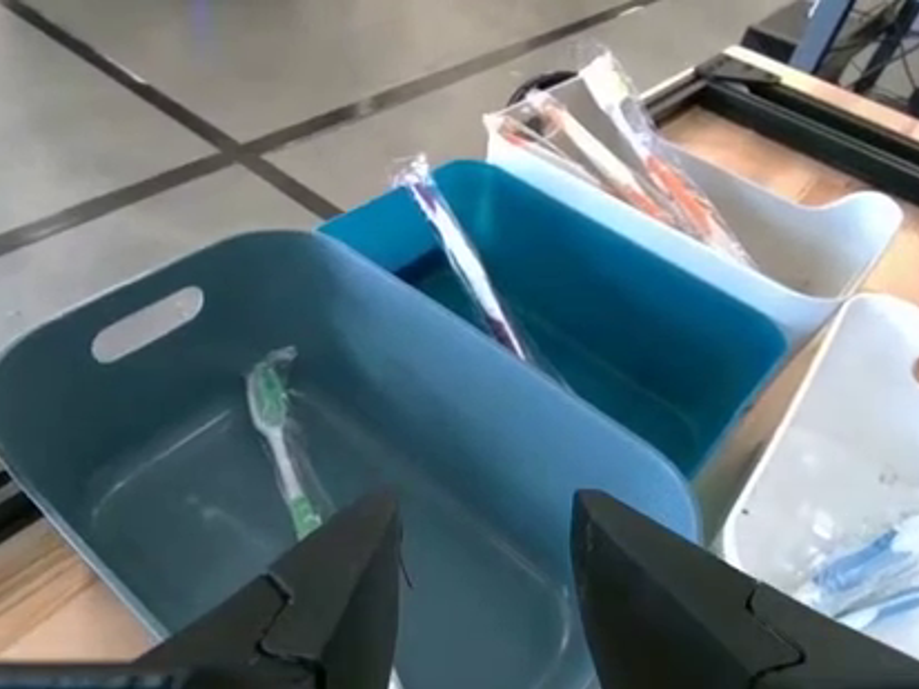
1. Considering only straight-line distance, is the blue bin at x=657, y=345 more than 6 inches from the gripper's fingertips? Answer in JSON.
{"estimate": true}
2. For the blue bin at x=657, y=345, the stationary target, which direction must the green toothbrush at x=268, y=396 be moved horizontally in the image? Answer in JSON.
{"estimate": "right"}
